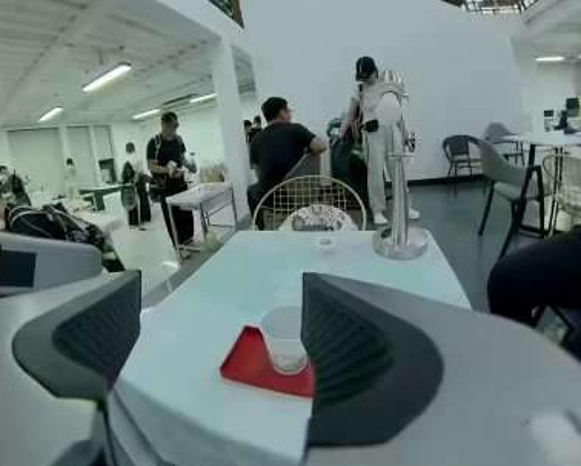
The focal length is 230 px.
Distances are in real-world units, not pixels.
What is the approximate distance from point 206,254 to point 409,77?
3192 millimetres

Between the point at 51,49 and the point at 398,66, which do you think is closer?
the point at 51,49

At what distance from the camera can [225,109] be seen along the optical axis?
2513mm

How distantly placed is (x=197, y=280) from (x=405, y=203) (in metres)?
0.562

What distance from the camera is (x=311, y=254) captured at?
2.234 ft

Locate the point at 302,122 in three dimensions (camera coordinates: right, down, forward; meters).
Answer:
(0.217, -1.498, 3.023)

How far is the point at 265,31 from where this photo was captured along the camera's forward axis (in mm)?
2606

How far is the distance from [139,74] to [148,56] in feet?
2.506

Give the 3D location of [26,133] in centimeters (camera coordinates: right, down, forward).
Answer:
(-564.0, -178.1, 264.3)

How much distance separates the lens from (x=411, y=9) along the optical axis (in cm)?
214.3

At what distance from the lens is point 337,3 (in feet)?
7.441

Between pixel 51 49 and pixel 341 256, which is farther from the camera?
pixel 51 49

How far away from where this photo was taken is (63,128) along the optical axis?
10.203ft

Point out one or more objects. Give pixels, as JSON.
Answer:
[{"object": "cup", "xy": [283, 340]}]

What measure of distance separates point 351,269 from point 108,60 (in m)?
3.927

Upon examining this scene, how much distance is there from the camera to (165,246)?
108.04 inches

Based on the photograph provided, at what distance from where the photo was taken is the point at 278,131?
62.54 inches

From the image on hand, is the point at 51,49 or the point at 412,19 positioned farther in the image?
the point at 412,19
